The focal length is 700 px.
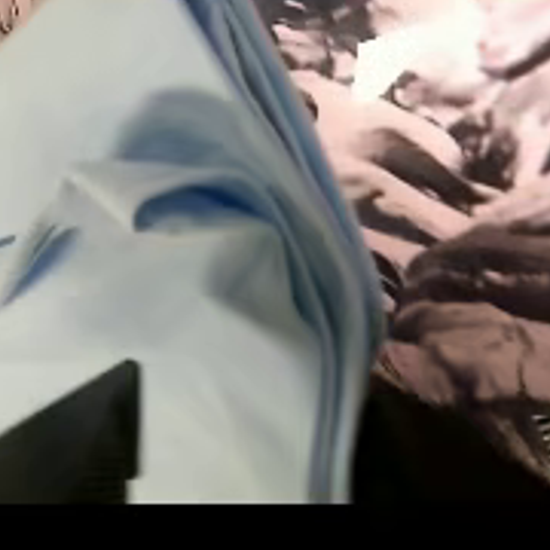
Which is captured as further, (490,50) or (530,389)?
(530,389)

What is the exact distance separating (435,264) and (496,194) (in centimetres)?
2.3

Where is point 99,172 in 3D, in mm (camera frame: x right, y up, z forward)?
(-50, 29, 197)

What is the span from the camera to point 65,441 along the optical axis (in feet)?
0.437

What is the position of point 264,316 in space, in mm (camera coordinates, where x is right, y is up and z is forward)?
(-3, -11, 188)

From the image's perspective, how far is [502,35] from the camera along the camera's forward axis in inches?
4.60

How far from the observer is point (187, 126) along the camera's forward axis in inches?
6.83

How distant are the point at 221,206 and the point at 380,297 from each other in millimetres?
47

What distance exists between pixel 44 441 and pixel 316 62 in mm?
91

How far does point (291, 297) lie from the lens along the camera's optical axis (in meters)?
0.180

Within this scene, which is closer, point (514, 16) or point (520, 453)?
point (514, 16)

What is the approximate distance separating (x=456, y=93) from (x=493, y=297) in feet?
0.148

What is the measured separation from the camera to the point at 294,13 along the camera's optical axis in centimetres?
13.5

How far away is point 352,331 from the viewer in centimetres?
17.5

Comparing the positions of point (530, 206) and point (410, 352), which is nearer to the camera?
point (530, 206)

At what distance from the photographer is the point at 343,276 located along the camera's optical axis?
16.8cm

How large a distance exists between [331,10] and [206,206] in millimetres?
67

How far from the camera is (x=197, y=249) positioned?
0.621ft

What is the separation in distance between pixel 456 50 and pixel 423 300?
0.189ft

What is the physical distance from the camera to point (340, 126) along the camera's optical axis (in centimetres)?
14.8

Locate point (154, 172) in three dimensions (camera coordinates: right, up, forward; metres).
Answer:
(-0.032, 0.027, 0.185)
